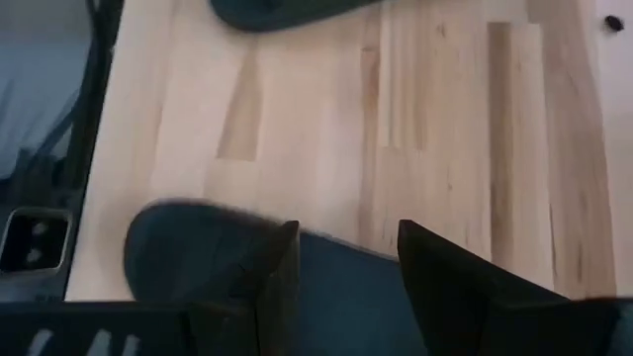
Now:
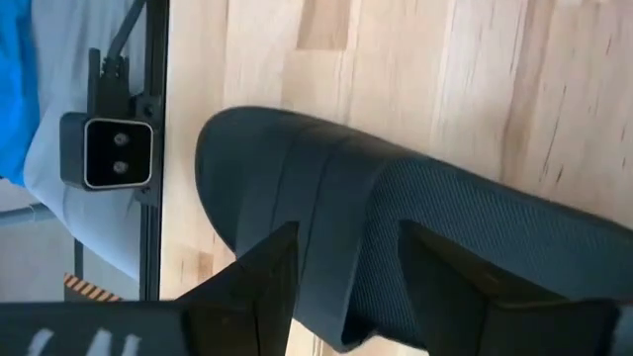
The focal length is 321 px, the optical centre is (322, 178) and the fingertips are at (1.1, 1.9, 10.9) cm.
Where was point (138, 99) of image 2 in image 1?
[58, 192]
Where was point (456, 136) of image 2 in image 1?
[329, 219]
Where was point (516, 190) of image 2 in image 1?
[371, 250]
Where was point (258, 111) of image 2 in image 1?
[185, 206]
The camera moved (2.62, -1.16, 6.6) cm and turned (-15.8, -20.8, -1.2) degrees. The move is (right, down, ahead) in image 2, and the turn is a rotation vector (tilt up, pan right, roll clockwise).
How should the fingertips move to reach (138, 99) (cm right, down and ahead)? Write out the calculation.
Match in image 1: (58, 192)
Lens distortion: small
Corrected for the turn = (58, 192) rotated by (15.8, 20.8, 1.2) degrees = (211, 103)
Shift in x = 211 − 138 = 73 px
Pixels from centre = 211 − 322 = -111 px
Depth = (focal length × move right − pixels from centre × move ahead) / shift = (321 × 2.62 − (-111) × 6.6) / 73 = (841.02 − (-732.6)) / 73 = 1573.62 / 73 = 21.6 cm
Right of the camera ≈ -12.6 cm
Down from the camera ≈ -5.4 cm
Offset = (right, down, depth) − fingertips = (-12.6, -5.4, 21.6) − (1.1, 1.9, 10.9) = (-13.7, -7.3, 10.7) cm
Is that point where the fingertips would close? no
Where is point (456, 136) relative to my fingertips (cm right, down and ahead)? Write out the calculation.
Match in image 1: (329, 219)
Lens distortion: small
Corrected for the turn = (329, 219) rotated by (15.8, 20.8, 1.2) degrees = (453, 130)
Shift in y = 130 − 136 = -6 px, too small to triangulate
Depth ≈ 15.3 cm
Right of the camera = (x − centre x) × depth / focal length = (456 − 322) × 15.3 / 321 = 6.4 cm
Down from the camera = (y − centre y) × depth / focal length = (136 − 178) × 15.3 / 321 = -2.0 cm
Offset = (right, down, depth) − fingertips = (6.4, -2.0, 15.3) − (1.1, 1.9, 10.9) = (5.3, -3.9, 4.4) cm
Is that point where the fingertips would close? no
